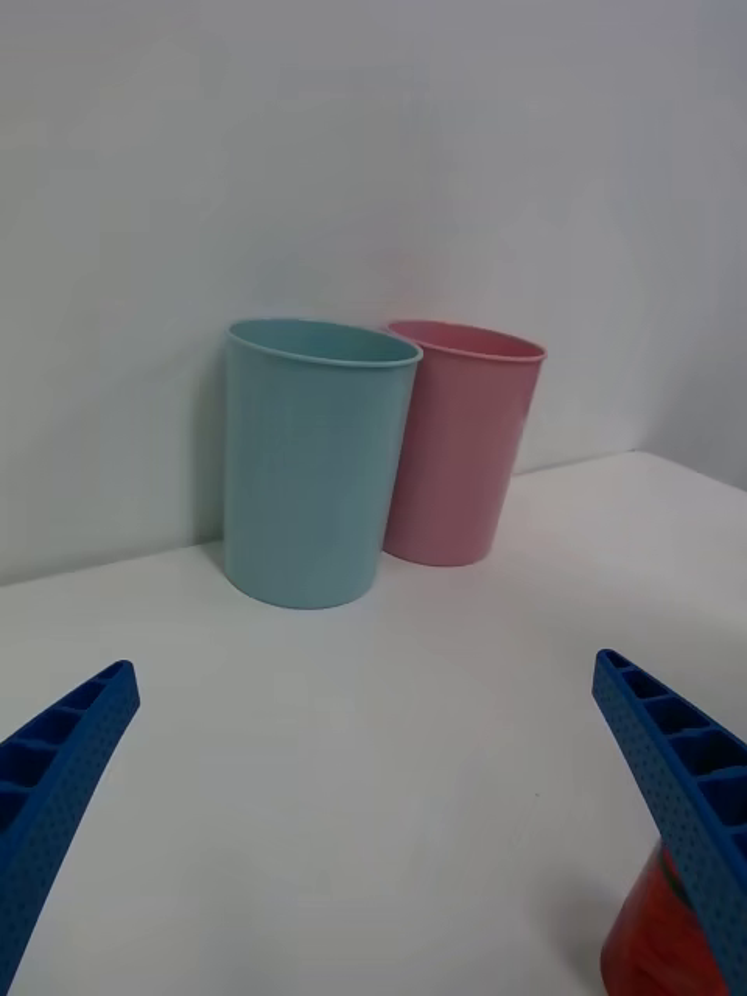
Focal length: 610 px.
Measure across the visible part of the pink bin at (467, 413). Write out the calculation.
Real span ~ 26.5 cm
Opposite edges: (462, 564), (467, 326)
Span in pixels = sqrt((467 - 462)**2 + (564 - 326)**2) = 238 px
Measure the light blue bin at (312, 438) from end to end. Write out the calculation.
Real span ~ 26.7 cm
Opposite edges: (320, 608), (324, 323)
Span in pixels = sqrt((324 - 320)**2 + (608 - 323)**2) = 285 px
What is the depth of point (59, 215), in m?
0.432
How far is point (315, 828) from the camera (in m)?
0.350
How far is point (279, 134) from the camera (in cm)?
49.7
